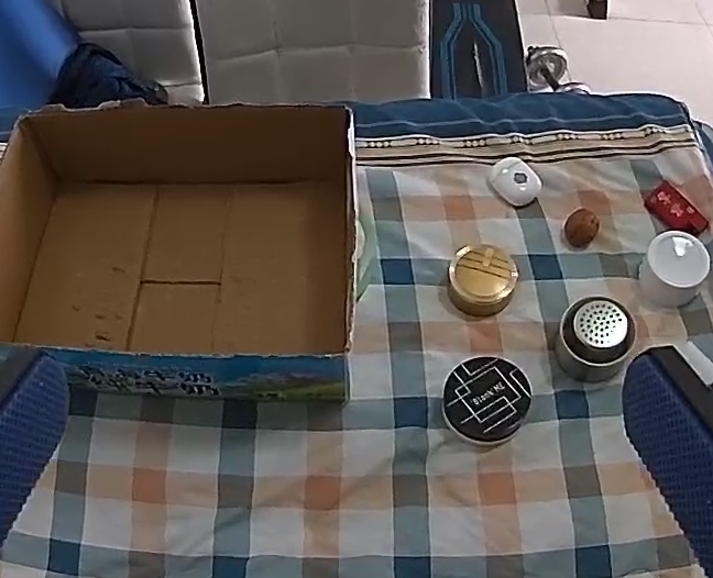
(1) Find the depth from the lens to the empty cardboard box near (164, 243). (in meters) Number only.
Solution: 0.641
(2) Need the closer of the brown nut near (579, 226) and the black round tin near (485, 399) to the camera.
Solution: black round tin
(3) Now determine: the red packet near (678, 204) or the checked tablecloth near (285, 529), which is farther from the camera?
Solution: red packet
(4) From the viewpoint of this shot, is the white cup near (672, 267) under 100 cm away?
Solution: yes
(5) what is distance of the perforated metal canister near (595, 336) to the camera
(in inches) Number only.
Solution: 21.3
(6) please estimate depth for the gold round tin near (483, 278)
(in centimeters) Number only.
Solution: 60.1
